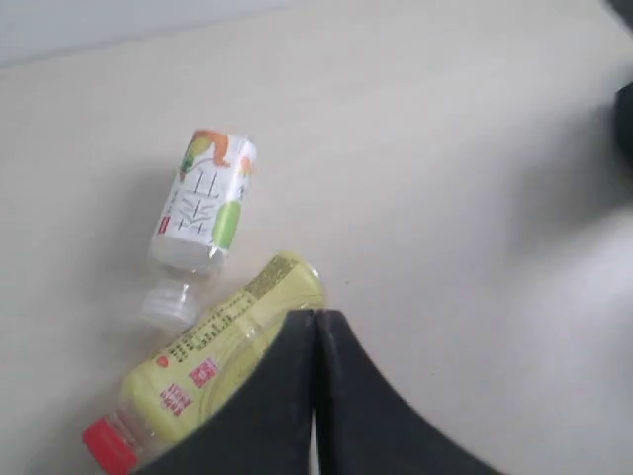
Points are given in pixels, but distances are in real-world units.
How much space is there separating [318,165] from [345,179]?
32mm

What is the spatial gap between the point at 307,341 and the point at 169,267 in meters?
0.31

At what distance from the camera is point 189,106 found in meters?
0.52

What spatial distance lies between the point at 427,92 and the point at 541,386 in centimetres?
35.0

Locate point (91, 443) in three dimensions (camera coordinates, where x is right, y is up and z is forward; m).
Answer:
(-0.144, -0.147, 0.317)

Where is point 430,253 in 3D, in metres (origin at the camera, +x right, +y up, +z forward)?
(0.118, -0.039, 0.495)

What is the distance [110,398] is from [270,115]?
31.8 cm

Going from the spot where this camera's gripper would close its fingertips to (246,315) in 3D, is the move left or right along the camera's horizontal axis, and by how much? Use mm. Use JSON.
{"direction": "left", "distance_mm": 53}

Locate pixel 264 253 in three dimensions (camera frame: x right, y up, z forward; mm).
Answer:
(-47, -36, 460)

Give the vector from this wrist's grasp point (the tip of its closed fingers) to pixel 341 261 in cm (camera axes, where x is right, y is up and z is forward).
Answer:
(2.4, -1.3, 35.1)

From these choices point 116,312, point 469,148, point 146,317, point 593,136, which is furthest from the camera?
point 593,136

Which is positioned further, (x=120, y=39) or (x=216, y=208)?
(x=120, y=39)

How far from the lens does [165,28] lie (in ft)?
1.84

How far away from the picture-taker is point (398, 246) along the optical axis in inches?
19.35

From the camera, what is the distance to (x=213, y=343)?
1.160 feet

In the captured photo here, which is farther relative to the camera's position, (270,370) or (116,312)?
(116,312)

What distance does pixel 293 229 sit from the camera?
478mm

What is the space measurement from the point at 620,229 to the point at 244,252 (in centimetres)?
42.4

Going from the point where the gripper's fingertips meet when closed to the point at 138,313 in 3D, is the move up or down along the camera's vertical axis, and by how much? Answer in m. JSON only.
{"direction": "down", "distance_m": 0.050}

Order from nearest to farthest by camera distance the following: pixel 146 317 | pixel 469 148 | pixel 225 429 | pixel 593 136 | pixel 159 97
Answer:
pixel 225 429, pixel 146 317, pixel 159 97, pixel 469 148, pixel 593 136

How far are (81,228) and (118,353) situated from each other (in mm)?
121

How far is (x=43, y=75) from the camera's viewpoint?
19.98 inches

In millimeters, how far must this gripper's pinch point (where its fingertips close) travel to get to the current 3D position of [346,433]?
52

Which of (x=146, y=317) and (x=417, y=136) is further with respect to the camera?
(x=417, y=136)

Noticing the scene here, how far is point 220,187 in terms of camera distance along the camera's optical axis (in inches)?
16.41

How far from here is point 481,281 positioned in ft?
1.61

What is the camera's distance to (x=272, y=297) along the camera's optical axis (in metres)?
0.38
